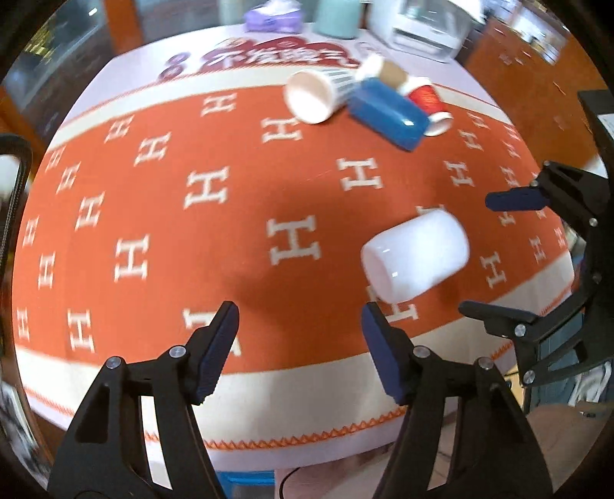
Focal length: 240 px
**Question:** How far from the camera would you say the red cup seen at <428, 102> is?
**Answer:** 10.4 in

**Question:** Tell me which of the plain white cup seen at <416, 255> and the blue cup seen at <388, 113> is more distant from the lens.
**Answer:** the blue cup

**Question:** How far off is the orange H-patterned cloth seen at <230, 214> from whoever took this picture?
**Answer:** 9.1 in

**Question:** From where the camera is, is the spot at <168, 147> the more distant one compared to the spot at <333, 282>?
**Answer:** yes

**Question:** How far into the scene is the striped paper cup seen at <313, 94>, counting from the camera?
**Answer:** 9.9 in

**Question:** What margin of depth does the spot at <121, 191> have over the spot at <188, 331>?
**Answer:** 1.5 in

